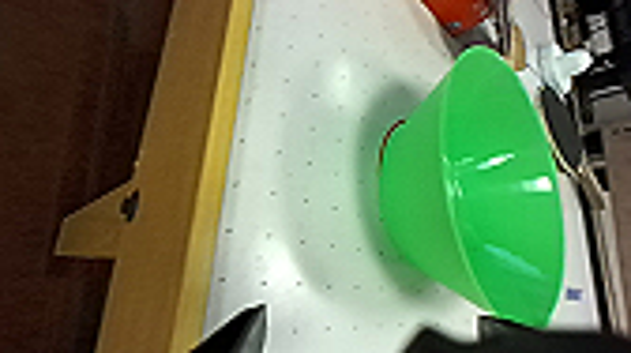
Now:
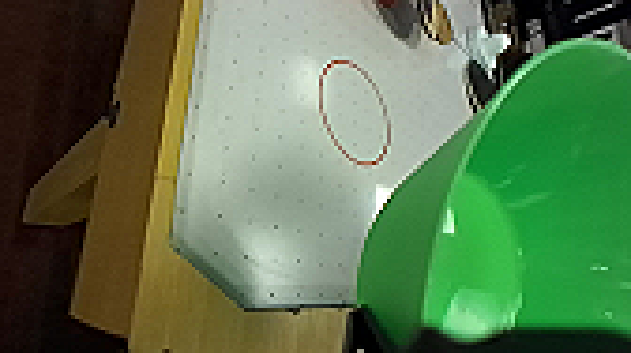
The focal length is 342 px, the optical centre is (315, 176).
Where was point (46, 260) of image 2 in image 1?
[79, 290]
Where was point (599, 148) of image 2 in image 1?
out of view
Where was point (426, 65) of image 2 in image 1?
hidden
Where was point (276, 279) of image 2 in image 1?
out of view
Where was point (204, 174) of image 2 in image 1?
hidden
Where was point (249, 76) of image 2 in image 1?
[296, 169]
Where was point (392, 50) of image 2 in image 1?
hidden
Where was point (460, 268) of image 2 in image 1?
out of view
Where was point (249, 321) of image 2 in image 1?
out of view
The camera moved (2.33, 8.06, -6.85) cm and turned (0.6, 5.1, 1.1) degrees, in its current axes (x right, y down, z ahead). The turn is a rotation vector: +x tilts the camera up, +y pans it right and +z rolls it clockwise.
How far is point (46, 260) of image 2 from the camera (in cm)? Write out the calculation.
Same point in image 1: (79, 290)
Lens distortion: small
With the camera's turn undone = (79, 290) rotated by (-0.6, -5.1, -1.1) degrees = (32, 307)
Disparity in y = 307 - 260 = 47 px
Pixels from centre = 307 - 176 = 131 px
Depth = (focal length × move down - pixels from centre × move ahead) / disparity = (342 × 8.06 - 131 × (-6.85)) / 47 = (2756.52 - (-897.35)) / 47 = 3653.87 / 47 = 77.7 cm
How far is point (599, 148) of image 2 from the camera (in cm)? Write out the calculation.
Same point in image 1: out of view, so can't triangulate
Depth by eye ≈ 16.2 cm
